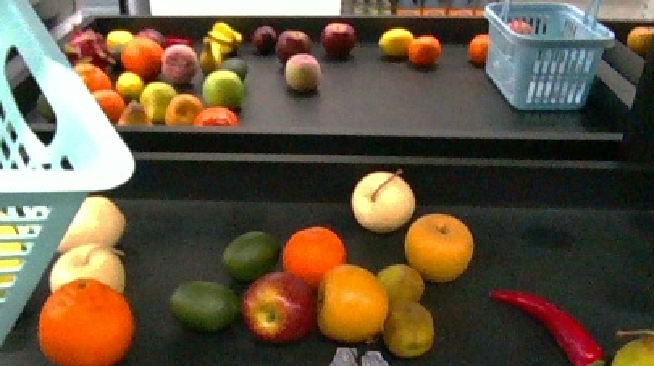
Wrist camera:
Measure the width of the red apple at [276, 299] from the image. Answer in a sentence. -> The span of the red apple at [276, 299] from edge to edge is 7.8 centimetres.
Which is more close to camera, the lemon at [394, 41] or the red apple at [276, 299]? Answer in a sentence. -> Depth-wise, of the lemon at [394, 41] and the red apple at [276, 299], the nearer is the red apple.
